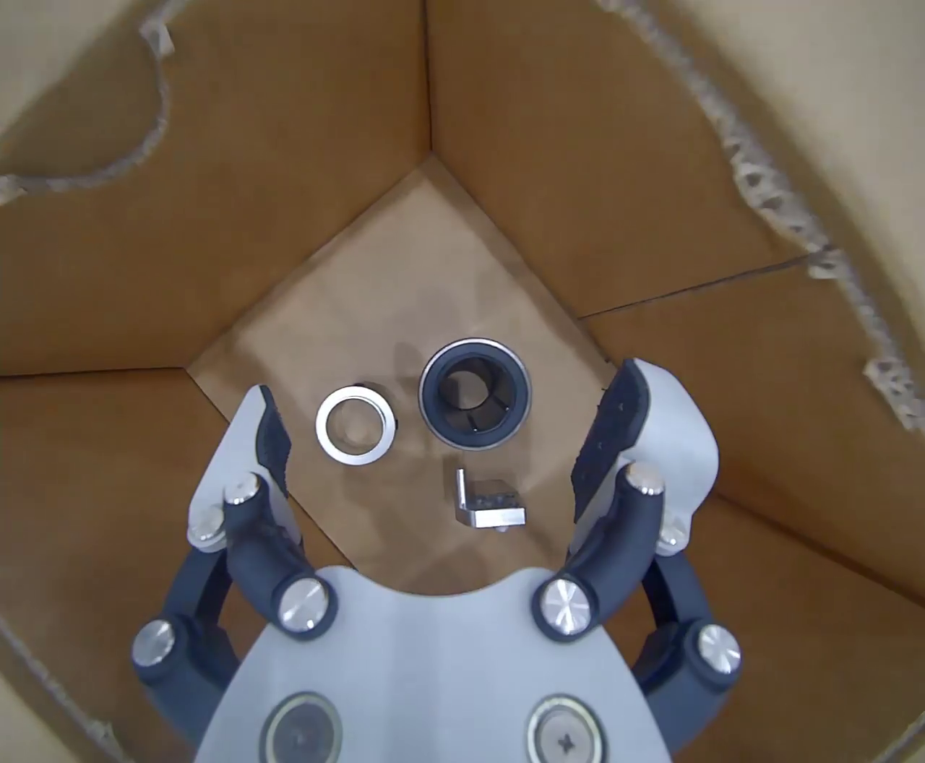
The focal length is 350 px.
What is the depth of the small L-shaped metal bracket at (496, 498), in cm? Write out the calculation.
Actual span ≈ 3.9 cm
Opposite edges: (456, 498), (519, 498)
Span in pixels = 519 − 456 = 63 px
Depth = focal length × actual span / span in pixels = 350 × 3.9 / 63 = 21.7 cm
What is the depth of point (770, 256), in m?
0.077
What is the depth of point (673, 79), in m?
0.068
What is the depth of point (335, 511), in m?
0.225
